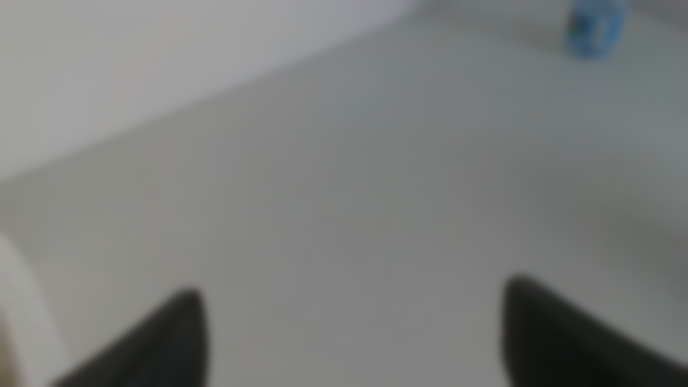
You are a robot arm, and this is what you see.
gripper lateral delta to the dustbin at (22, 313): Left 10.0 in.
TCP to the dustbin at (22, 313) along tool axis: 8.8 in.
